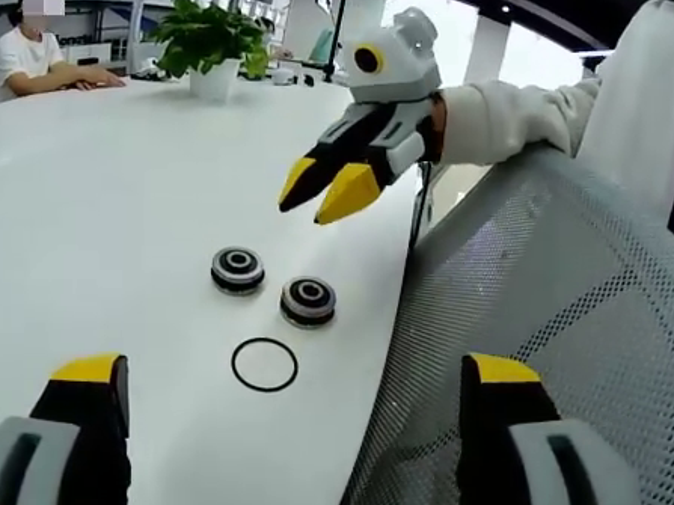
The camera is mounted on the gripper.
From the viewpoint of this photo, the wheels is 0.25 m away.
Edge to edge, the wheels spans 0.04 m.
